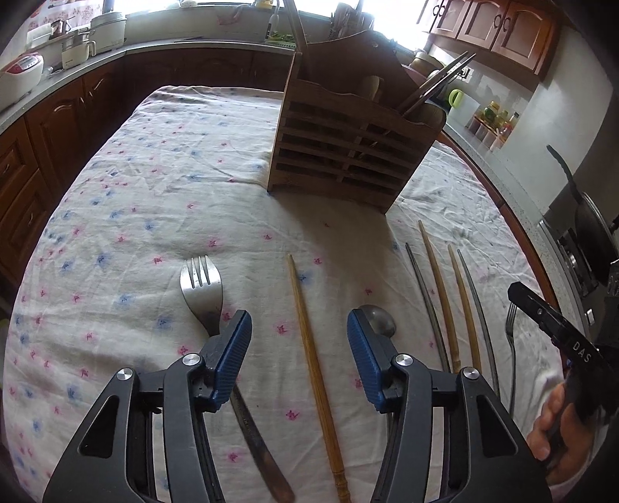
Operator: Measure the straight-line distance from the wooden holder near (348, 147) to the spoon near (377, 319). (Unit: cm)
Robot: My estimate is 15.0 centimetres.
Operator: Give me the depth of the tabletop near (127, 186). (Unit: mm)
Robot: 193 millimetres from the camera.
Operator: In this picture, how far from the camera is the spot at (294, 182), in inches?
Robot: About 9.1 inches from the camera.
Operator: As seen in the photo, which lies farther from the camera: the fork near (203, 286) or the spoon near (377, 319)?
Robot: Looks like the spoon.
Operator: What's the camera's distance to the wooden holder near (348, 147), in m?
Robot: Approximately 0.198 metres.
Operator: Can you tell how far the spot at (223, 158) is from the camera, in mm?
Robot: It's roughly 249 millimetres from the lens.
